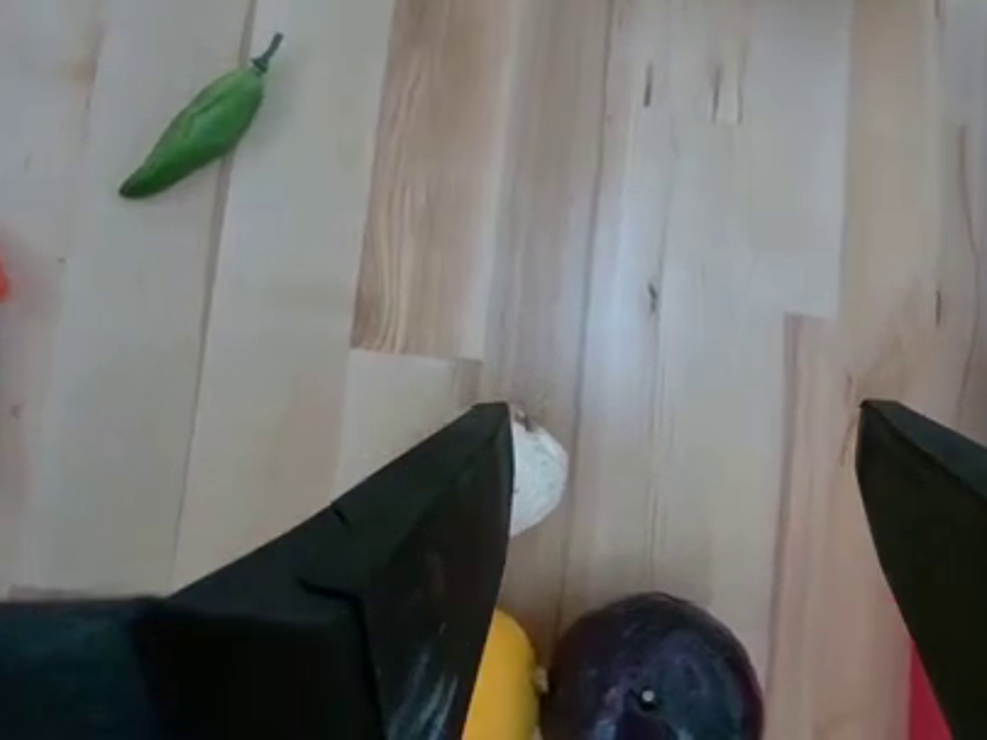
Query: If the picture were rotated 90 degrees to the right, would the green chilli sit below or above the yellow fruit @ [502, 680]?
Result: above
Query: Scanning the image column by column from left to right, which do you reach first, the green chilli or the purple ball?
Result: the green chilli
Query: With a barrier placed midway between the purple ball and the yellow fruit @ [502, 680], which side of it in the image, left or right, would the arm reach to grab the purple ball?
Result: right
